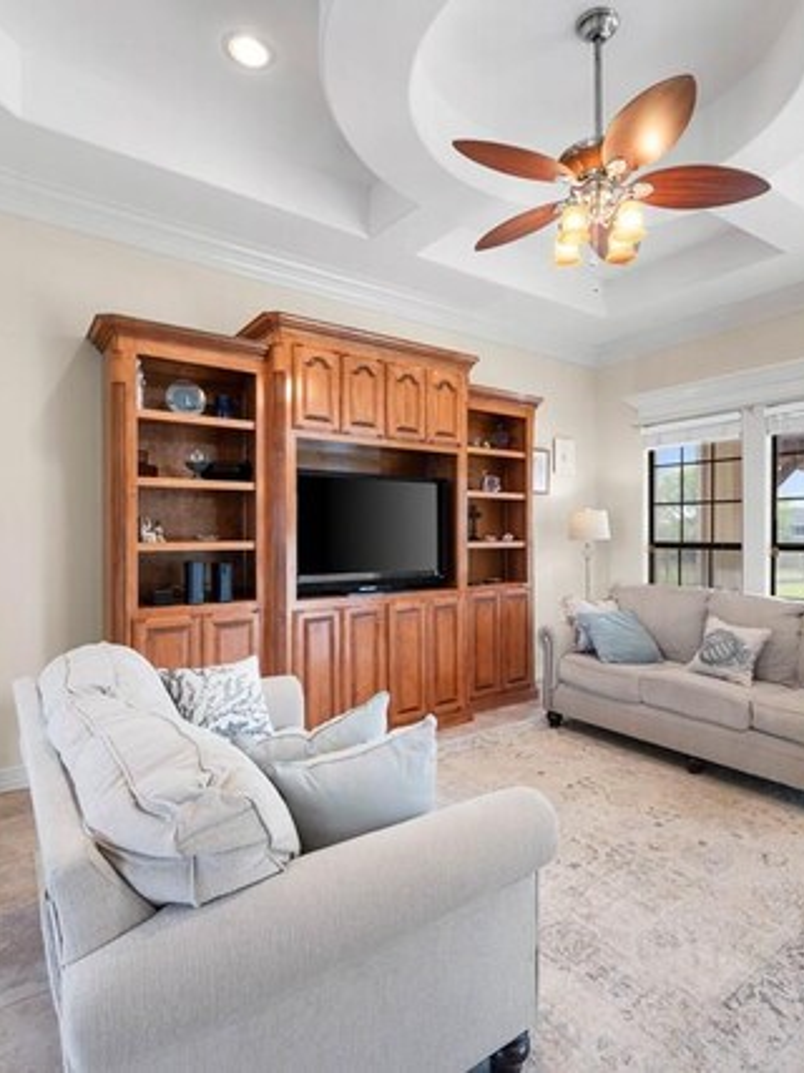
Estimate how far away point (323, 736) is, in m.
1.604
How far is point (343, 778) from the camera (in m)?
1.405
